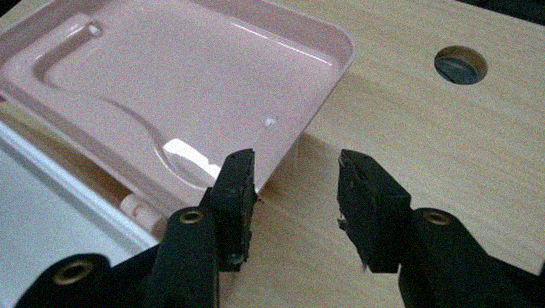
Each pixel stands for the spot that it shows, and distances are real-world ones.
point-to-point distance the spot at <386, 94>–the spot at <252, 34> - 14.6 cm
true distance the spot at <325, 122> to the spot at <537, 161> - 18.3 cm
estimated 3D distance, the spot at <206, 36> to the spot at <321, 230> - 18.4 cm
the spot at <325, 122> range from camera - 27.2 cm
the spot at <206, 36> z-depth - 22.2 cm
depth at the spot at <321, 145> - 26.3 cm
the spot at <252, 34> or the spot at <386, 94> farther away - the spot at <386, 94>
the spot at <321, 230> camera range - 23.4 cm
